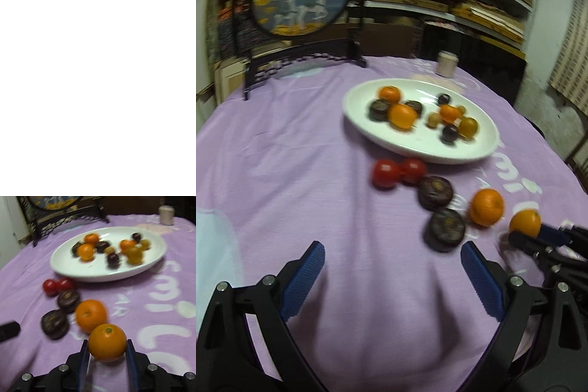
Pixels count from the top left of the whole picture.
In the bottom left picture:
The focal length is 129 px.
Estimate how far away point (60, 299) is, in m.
0.187
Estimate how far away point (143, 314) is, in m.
0.168
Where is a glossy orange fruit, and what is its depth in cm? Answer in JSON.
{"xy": [107, 345], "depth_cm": 10.2}
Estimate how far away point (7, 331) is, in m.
0.101
